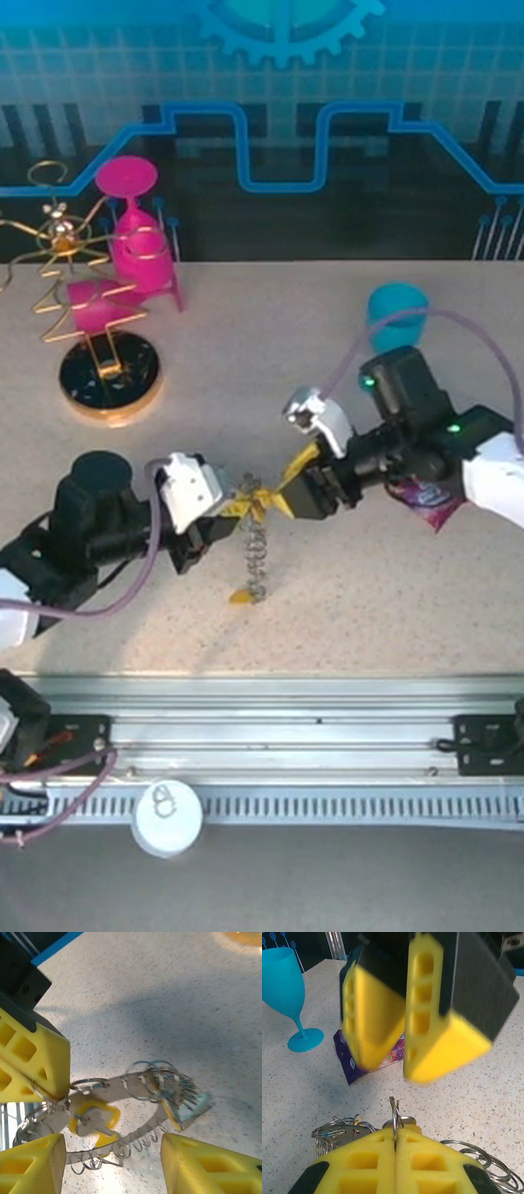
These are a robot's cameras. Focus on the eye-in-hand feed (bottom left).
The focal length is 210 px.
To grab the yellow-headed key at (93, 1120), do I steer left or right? left
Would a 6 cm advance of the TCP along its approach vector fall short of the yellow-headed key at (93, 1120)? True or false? false
